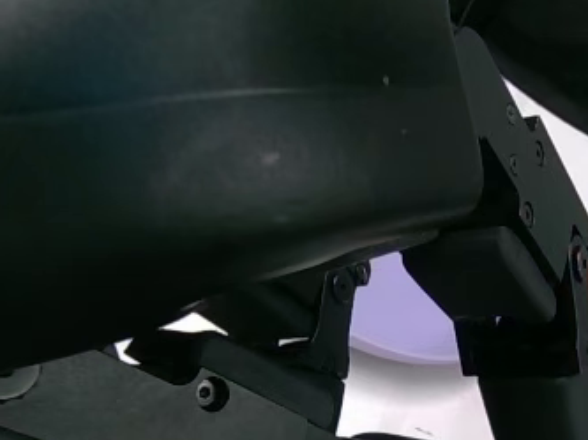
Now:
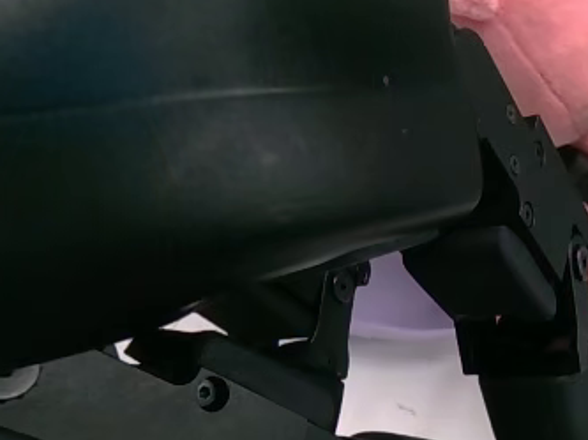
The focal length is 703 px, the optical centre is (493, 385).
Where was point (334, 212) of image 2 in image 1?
on the gripper
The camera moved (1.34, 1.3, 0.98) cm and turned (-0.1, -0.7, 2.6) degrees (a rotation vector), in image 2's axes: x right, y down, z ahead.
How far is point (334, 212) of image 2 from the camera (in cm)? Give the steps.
Same point in image 1: it moves with the camera, so can't triangulate
Estimated depth ~ 7.3 cm
